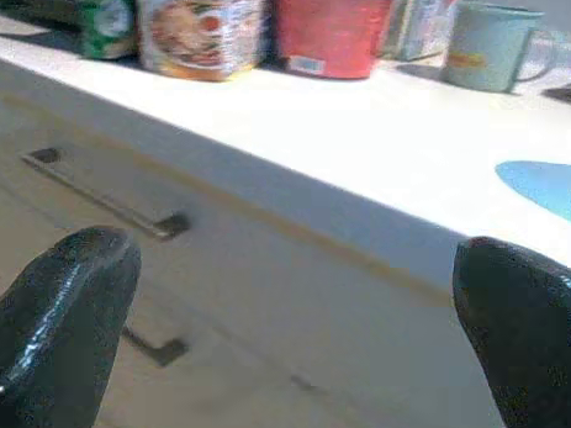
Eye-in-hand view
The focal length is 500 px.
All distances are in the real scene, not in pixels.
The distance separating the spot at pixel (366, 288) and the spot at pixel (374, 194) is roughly six centimetres.
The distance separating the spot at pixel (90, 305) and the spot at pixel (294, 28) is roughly forty-six centimetres.
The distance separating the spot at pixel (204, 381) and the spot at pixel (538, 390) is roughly forty centimetres.
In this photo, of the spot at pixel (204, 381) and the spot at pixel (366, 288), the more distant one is the spot at pixel (204, 381).
